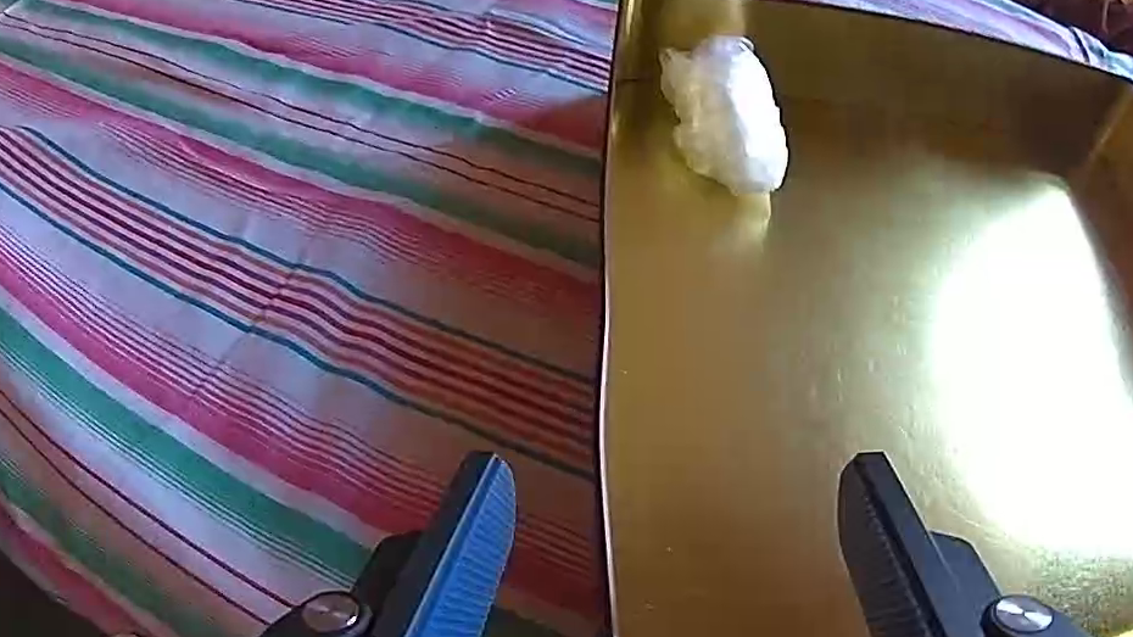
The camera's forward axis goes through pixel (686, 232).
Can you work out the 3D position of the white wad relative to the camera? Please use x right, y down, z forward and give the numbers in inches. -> (0.7, -2.0, 10.9)
